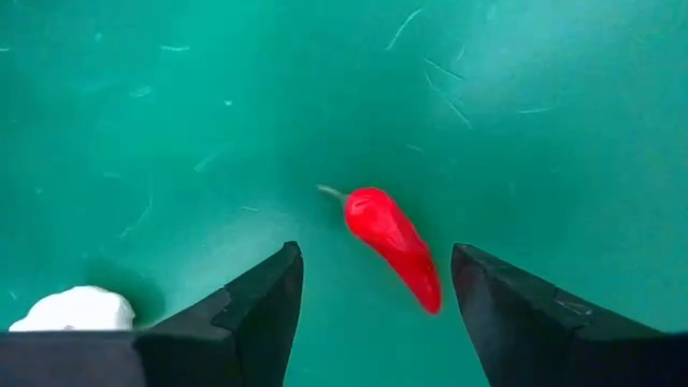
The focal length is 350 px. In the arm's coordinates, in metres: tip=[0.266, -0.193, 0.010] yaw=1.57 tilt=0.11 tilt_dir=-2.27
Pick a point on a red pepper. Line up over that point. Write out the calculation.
Red pepper: at (378, 224)
Spot straight below the gripper: (379, 255)
Offset right in the picture ~ 0.000 m
Offset up in the picture ~ 0.010 m
Picture right, in the arm's axes = (cos(yaw), sin(yaw)) = (cos(1.57), sin(1.57)) = (0.001, 1.000)
Picture up, in the arm's axes = (-sin(yaw), cos(yaw)) = (-1.000, 0.001)
Move = offset right * picture right + offset up * picture up = 0.000 * (0.001, 1.000) + 0.010 * (-1.000, 0.001) = (-0.010, 0.000) m
New position = tip + move = (0.266, -0.193) + (-0.010, 0.000) = (0.256, -0.193) m
Distance to move = sqrt((-0.010)**2 + 0.000**2) = 0.010 m
Lined up to begin with (within 0.02 m)? 0.010 < 0.02, so yes
